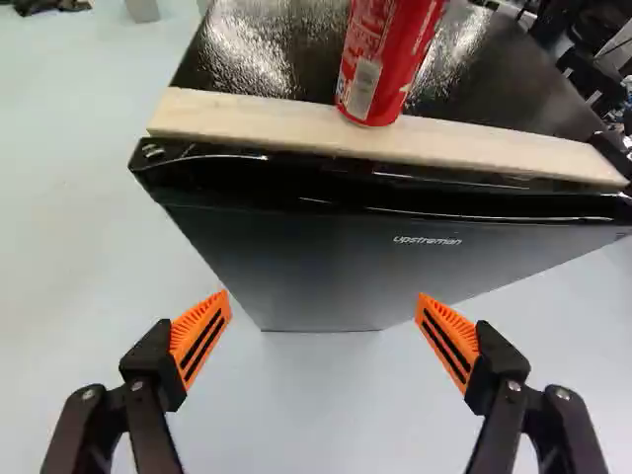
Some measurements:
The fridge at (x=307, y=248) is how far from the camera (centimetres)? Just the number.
24.9
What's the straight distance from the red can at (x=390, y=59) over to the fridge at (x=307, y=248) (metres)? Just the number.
0.169
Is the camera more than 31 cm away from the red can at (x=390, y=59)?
No.
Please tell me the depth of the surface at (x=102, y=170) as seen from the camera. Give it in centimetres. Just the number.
106.6
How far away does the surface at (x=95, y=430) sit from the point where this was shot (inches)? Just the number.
3.7
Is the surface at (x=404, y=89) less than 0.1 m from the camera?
No.
